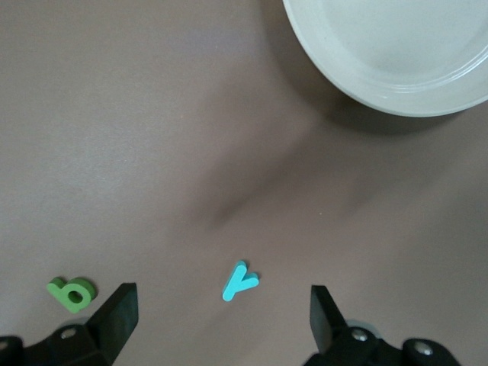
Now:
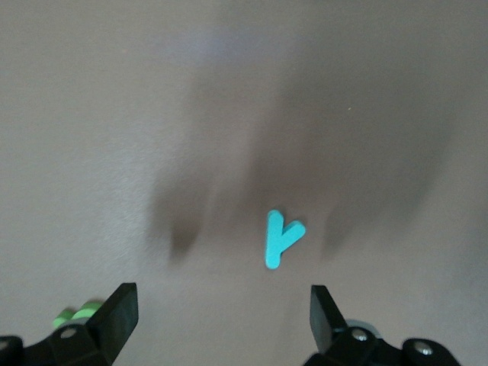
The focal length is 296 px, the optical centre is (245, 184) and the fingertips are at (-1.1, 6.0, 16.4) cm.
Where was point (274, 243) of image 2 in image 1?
[233, 284]
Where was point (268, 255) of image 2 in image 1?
[226, 292]
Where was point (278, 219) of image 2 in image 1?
[243, 270]
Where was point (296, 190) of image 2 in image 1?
[263, 253]
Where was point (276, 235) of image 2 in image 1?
[237, 279]
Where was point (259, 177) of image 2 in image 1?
[241, 236]
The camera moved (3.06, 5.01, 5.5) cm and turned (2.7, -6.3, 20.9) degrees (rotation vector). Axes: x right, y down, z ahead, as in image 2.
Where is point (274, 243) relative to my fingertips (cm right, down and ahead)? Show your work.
In image 1: (233, 284)
Lens distortion: small
Corrected for the turn = (233, 284) rotated by (-2.7, 6.3, -20.9) degrees = (305, 292)
Parallax in y = 292 - 243 = 49 px
Pixels from centre = 292 - 184 = 108 px
Depth = (focal length * move down - pixels from centre * move ahead) / parallax = (296 * 5.01 - 108 * 5.5) / 49 = (1482.96 - 594) / 49 = 888.96 / 49 = 18.1 cm
Right of the camera = (x - centre x) * depth / focal length = (274 - 245) * 18.1 / 296 = 1.8 cm
Down from the camera = (y - centre y) * depth / focal length = (243 - 184) * 18.1 / 296 = 3.6 cm
Offset = (right, down, depth) - fingertips = (1.8, 3.6, 18.1) - (-1.1, 6.0, 16.4) = (2.9, -2.4, 1.7) cm
Would closing now pinch that exact spot? no
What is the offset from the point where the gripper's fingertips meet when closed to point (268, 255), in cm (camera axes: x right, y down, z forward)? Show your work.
In image 1: (226, 292)
Lens distortion: small
Corrected for the turn = (226, 292) rotated by (-2.7, 6.3, -20.9) degrees = (301, 302)
Parallax in y = 302 - 255 = 47 px
Pixels from centre = 302 - 184 = 118 px
Depth = (focal length * move down - pixels from centre * move ahead) / parallax = (296 * 5.01 - 118 * 5.5) / 47 = (1482.96 - 649) / 47 = 833.96 / 47 = 17.7 cm
Right of the camera = (x - centre x) * depth / focal length = (268 - 245) * 17.7 / 296 = 1.4 cm
Down from the camera = (y - centre y) * depth / focal length = (255 - 184) * 17.7 / 296 = 4.2 cm
Offset = (right, down, depth) - fingertips = (1.4, 4.2, 17.7) - (-1.1, 6.0, 16.4) = (2.5, -1.8, 1.3) cm
Would closing now pinch that exact spot? maybe
